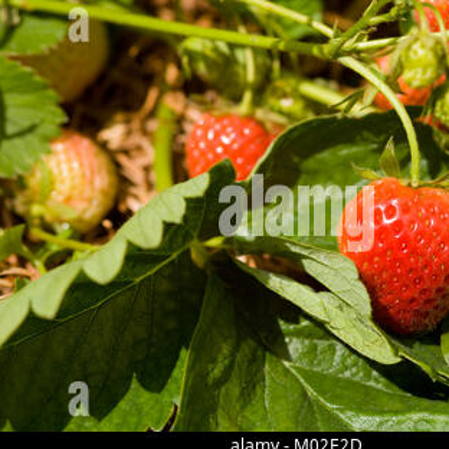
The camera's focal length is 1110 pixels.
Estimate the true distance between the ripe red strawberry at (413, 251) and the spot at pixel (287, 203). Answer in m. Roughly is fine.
It's about 0.04 meters.

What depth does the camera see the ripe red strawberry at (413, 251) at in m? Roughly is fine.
0.25 meters, roughly.

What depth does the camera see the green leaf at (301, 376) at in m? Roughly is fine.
The camera is 0.27 meters from the green leaf at (301, 376).

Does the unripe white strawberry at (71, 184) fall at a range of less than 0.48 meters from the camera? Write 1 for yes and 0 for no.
1

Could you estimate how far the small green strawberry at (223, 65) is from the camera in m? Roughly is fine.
About 0.30 meters.

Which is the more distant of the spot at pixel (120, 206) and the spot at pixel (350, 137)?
The spot at pixel (120, 206) is further away.

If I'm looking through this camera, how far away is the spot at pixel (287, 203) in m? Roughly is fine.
0.27 meters, roughly.

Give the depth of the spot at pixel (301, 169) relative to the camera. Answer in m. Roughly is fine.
It's about 0.27 meters away.

